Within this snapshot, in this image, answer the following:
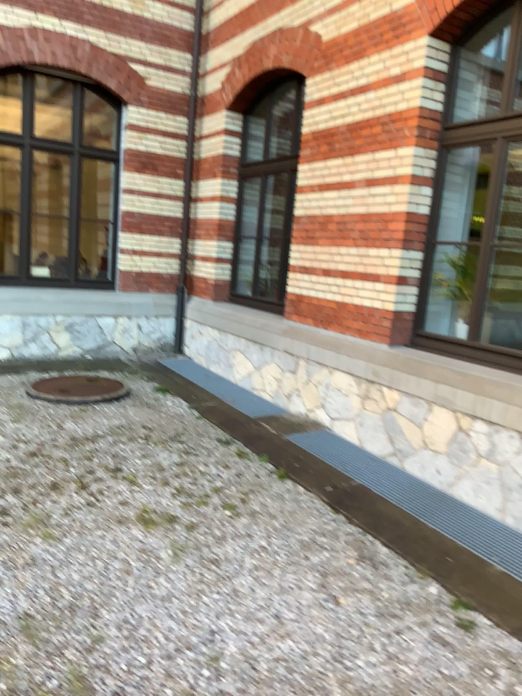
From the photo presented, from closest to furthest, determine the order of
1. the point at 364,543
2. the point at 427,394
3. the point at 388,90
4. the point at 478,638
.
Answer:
the point at 478,638 → the point at 364,543 → the point at 427,394 → the point at 388,90

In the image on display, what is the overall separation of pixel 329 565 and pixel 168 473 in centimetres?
144

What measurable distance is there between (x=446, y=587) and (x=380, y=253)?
8.88 feet

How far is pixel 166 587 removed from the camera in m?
2.67

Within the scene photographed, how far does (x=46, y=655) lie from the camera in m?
2.19

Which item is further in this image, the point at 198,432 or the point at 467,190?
the point at 198,432

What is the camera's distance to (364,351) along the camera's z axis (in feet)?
15.5

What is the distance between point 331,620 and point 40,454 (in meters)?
2.46

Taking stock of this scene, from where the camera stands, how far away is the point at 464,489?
12.6 feet

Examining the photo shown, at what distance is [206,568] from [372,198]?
3.25 metres

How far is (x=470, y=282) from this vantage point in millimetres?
4293

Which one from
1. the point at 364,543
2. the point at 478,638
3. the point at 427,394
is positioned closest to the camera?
the point at 478,638

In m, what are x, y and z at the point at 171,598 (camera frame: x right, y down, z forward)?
(-0.40, 1.17, 2.60)

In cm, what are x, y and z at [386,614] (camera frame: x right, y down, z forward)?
(58, 126, 262)

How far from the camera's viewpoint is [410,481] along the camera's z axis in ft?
13.4

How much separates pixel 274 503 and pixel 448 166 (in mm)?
2985

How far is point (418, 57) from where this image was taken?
4336 millimetres

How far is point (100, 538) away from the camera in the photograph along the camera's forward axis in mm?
3051

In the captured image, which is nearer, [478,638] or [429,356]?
[478,638]

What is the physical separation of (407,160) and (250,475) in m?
2.70

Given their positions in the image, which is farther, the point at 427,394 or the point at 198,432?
the point at 198,432

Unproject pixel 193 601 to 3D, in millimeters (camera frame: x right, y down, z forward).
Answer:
(-304, 1183, 2592)

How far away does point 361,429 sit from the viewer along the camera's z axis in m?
4.74
